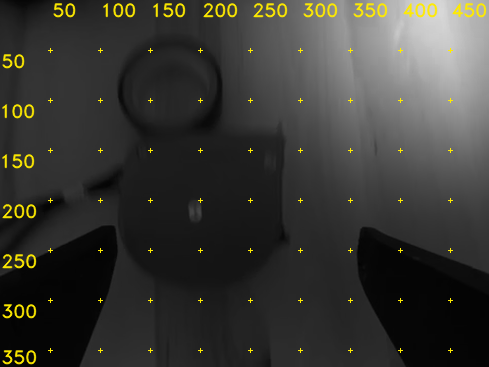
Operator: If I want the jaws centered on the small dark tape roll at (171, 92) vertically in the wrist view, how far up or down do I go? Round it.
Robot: Around 4cm up, I think.
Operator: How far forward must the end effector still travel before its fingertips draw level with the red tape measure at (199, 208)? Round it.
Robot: Roughly 1cm.
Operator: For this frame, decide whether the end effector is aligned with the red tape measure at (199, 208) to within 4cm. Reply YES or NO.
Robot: YES
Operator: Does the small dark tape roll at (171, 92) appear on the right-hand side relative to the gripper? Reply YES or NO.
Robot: NO
